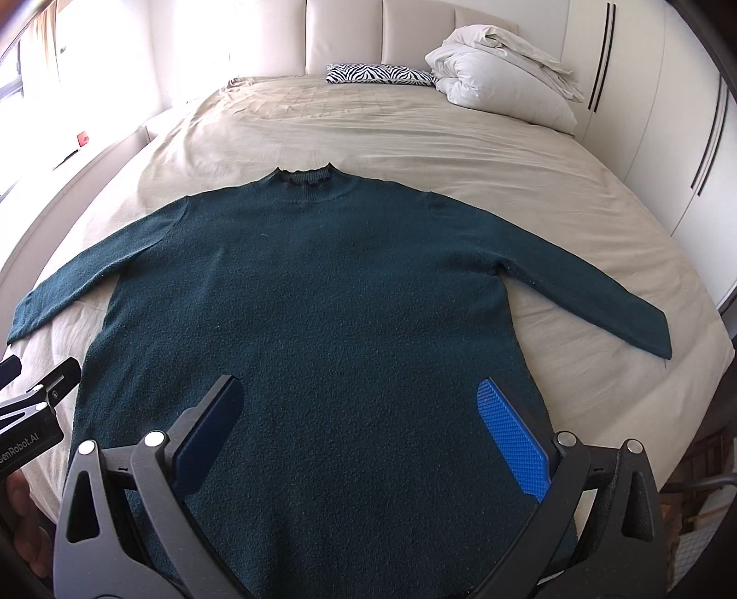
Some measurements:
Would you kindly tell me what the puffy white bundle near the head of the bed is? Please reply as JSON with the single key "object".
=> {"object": "duvet"}
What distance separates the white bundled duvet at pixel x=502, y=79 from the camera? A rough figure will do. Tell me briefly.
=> 30 inches or so.
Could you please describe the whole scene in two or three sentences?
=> A dark teal knitted top is spread out flat, sleeves outstretched, on a bed with a cream sheet. A zebra-striped pillow and a bundled white duvet lie near the padded headboard, with pale cupboards on the right and a bright window on the left. Dark gripper jaws are visible along the bottom of the view, and part of another gripper held by a hand is at the left edge.
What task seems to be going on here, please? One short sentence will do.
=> Someone seems to be using grippers to lay out or fold a knitted top on a bed.
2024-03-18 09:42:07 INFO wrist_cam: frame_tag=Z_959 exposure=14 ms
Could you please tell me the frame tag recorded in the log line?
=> The frame tag is Z_959.
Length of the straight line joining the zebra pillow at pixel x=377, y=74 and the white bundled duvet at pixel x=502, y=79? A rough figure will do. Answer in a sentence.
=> I get 26 inches.
